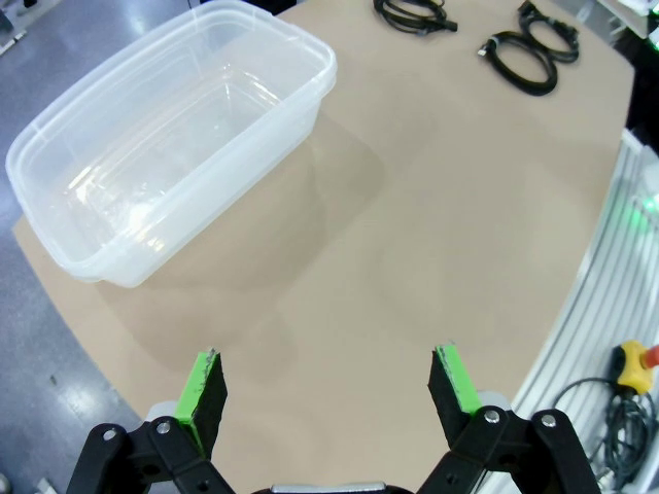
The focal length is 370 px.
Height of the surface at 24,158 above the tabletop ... 102 millimetres
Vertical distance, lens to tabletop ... 365 millimetres
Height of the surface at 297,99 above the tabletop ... 111 millimetres
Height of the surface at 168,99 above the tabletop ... 20 millimetres
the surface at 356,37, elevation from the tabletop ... 0 millimetres
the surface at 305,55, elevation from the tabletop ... 100 millimetres
